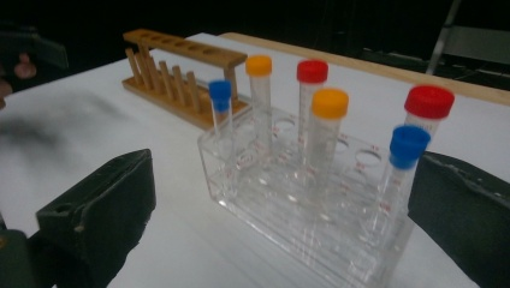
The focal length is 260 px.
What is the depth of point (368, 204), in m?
0.151
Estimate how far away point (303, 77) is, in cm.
17.4
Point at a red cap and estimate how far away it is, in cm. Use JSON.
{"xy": [430, 102], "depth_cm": 12.9}
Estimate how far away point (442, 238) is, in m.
0.074
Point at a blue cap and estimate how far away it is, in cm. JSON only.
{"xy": [411, 136], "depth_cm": 12.6}
